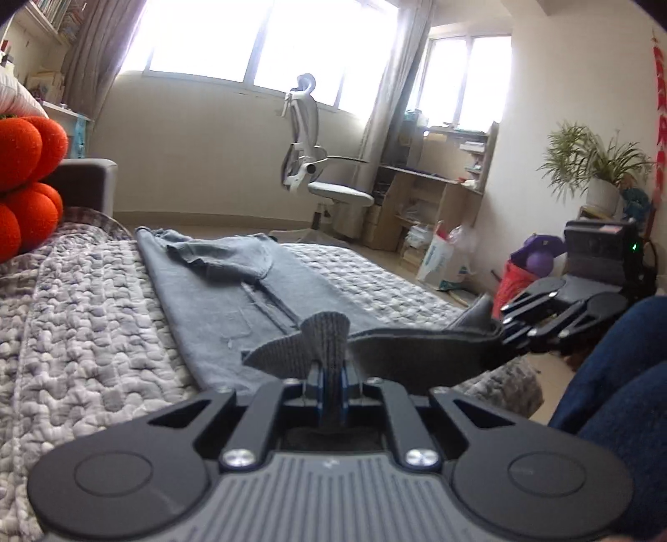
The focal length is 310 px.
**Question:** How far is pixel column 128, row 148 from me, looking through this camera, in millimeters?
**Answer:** Roughly 1588 mm.

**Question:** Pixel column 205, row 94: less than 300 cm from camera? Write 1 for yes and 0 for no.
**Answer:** 1

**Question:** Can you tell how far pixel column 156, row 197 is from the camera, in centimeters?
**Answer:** About 185.5 cm from the camera.

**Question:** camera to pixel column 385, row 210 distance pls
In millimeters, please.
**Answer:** About 2474 mm.

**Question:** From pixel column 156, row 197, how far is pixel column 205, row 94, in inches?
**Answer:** I'd say 32.0 in.

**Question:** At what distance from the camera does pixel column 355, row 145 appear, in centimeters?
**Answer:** It's 245.5 cm away.

